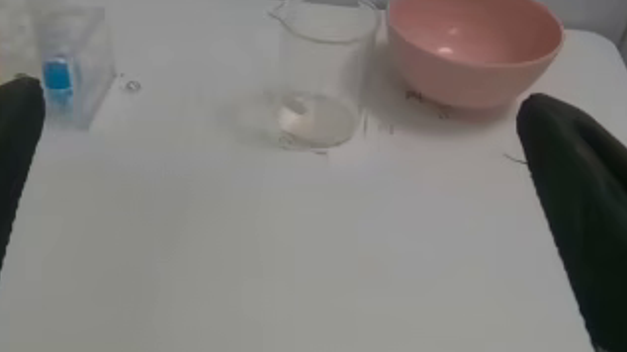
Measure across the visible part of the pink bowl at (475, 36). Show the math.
Actual span ~ 14.4 cm
Opposite edges: (390, 44), (560, 44)
Apparent span = 560 - 390 = 170 px
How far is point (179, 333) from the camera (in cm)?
40.2
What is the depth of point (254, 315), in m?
0.413
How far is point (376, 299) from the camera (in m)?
0.422
